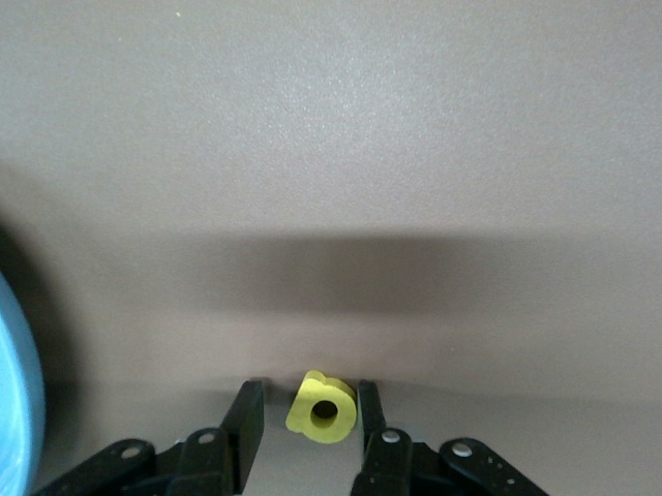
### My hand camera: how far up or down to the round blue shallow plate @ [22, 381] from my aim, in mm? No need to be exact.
22 up

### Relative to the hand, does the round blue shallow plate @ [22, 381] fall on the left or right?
left

